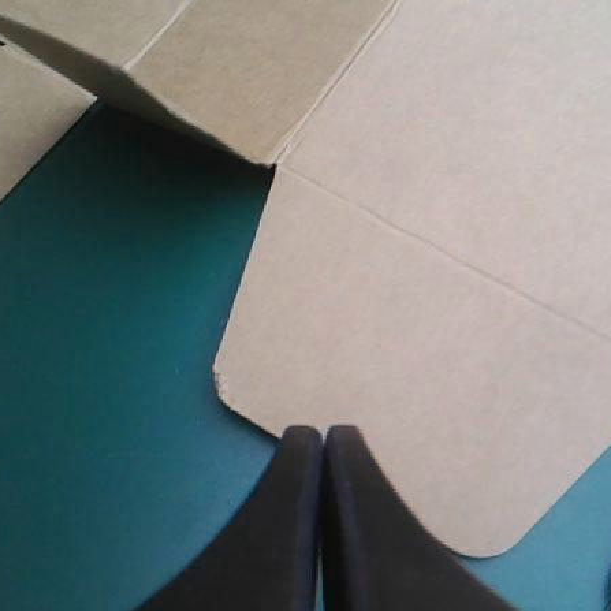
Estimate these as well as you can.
how far left or right do the fingers have to go to be in line with the box at (492,205)
No need to be exact. Right: 3 inches.
Still short of the box at (492,205) after the jaws advance 14 inches straight ahead? Yes or no? No.
